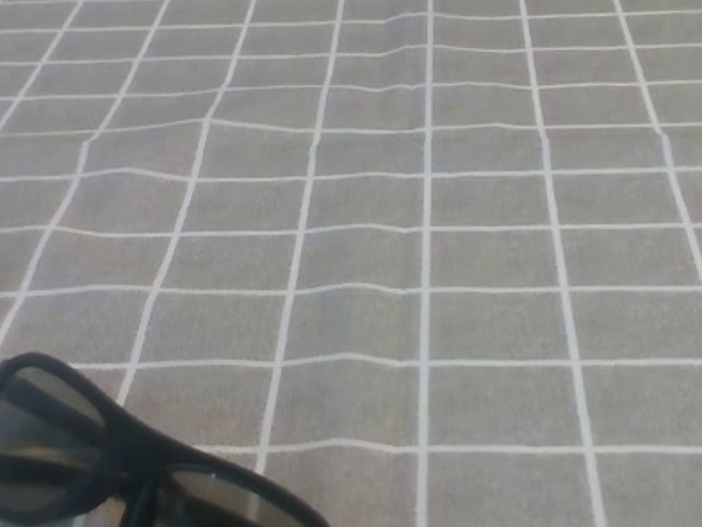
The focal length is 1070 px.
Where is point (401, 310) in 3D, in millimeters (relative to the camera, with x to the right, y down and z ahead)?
(17, 16, 368)

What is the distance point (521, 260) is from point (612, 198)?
0.057 meters

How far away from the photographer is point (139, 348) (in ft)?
1.178

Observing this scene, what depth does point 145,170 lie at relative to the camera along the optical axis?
45.6 centimetres

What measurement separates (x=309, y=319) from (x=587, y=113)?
18.5cm

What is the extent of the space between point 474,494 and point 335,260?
4.92 inches

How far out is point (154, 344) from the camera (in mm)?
361

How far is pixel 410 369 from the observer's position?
0.343 m

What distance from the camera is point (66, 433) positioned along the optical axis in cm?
32.4

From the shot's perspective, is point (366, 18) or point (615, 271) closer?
point (615, 271)

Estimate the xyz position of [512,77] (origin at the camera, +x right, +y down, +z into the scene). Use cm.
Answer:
(7.6, -8.7, 51.2)

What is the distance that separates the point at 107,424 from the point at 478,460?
0.107 metres

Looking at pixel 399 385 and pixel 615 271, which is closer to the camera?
pixel 399 385

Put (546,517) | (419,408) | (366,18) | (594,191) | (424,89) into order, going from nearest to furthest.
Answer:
(546,517) < (419,408) < (594,191) < (424,89) < (366,18)

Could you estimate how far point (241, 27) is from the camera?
0.575m

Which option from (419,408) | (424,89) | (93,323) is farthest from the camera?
(424,89)

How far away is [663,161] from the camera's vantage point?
443mm

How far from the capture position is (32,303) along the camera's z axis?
38.3 centimetres

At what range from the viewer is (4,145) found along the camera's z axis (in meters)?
0.480

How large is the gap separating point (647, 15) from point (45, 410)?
38.1 cm

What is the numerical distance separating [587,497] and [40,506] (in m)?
0.154

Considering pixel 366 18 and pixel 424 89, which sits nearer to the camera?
pixel 424 89

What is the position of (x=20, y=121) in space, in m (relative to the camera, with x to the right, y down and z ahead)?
(-0.150, -0.064, 0.498)
